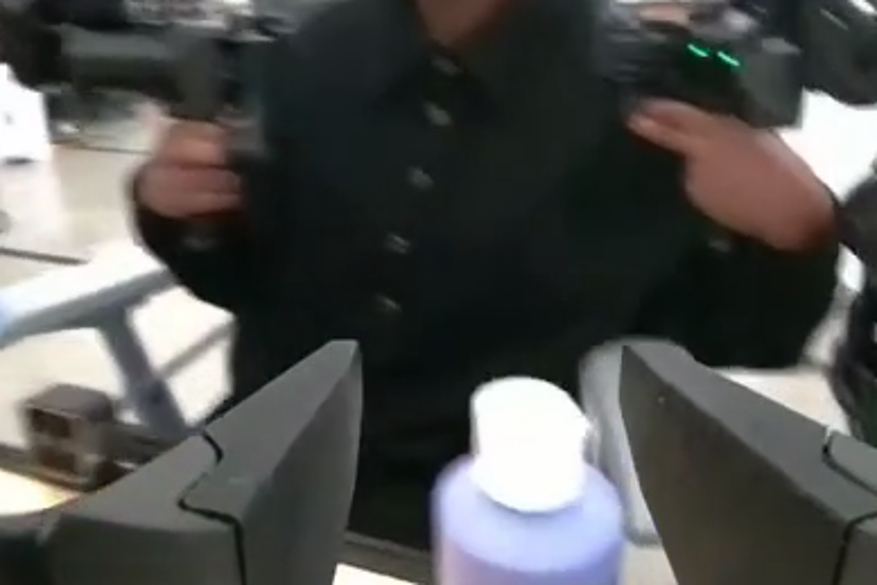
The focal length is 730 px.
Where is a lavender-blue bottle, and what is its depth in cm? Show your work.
Location: (530, 516)
Edge pixels: (432, 514), (622, 514)
Size in pixels = 622 - 432 = 190 px
Real size ≈ 4.9 cm
Distance from the camera = focal length · real size / size in pixels = 730 · 4.9 / 190 = 18.8 cm
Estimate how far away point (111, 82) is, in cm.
49.4
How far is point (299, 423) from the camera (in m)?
0.078
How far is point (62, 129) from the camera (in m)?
5.069
